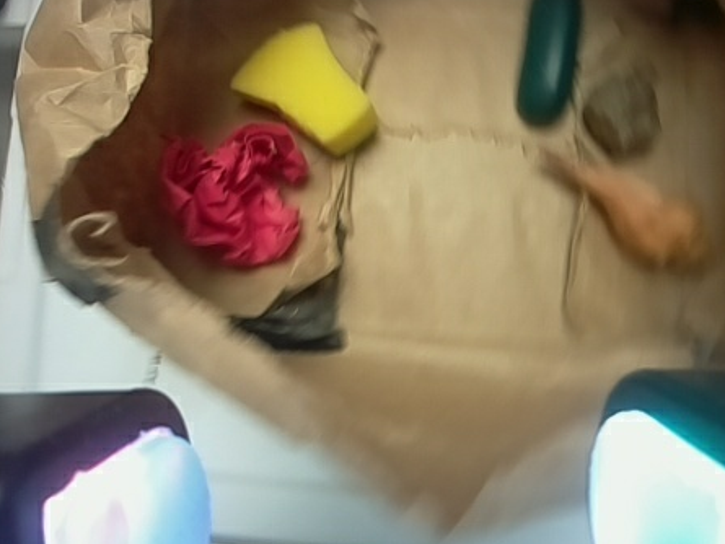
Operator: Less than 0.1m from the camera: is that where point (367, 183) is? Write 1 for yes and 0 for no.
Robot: 0
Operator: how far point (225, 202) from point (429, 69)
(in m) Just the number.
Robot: 0.117
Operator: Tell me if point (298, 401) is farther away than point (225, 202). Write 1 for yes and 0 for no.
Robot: 0
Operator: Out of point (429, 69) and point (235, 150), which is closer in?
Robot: point (235, 150)
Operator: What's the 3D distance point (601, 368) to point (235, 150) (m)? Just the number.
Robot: 0.181
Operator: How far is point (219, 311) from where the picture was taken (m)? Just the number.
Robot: 0.242
